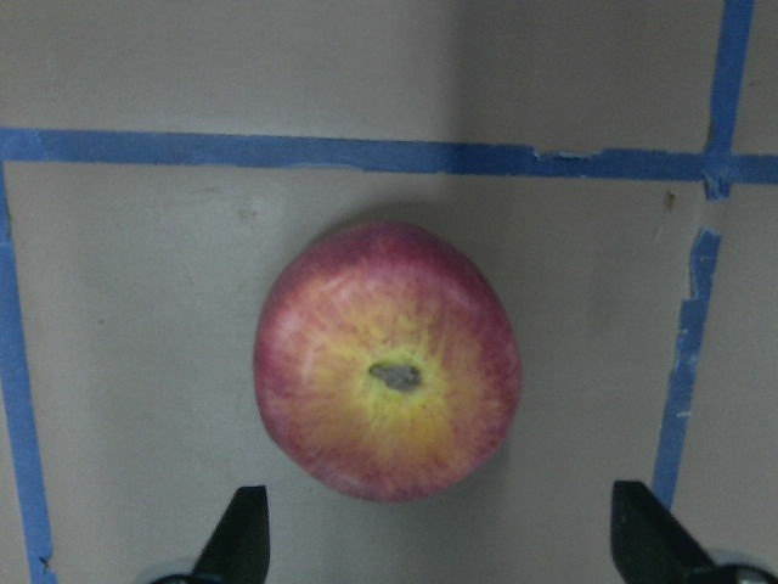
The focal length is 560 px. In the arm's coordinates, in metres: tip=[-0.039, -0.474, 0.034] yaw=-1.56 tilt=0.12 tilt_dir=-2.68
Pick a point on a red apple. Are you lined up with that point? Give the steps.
Red apple: pixel (387, 371)
Spot straight below the gripper: (419, 421)
Offset right in the image ≈ -0.014 m
Offset up in the image ≈ 0.043 m
Image right, in the arm's axes = (cos(yaw), sin(yaw)) = (cos(-1.56), sin(-1.56)) = (0.011, -1.000)
Image up, in the arm's axes = (-sin(yaw), cos(yaw)) = (1.000, 0.011)
Move = offset right * image right + offset up * image up = -0.014 * (0.011, -1.000) + 0.043 * (1.000, 0.011) = (0.043, 0.014) m
Goal = tip + move = (-0.039, -0.474) + (0.043, 0.014) = (0.004, -0.460) m
Length of the move = sqrt(0.043^2 + 0.014^2) = 0.045 m
Lined up (within 0.02 m)? 0.045 >= 0.02, so no
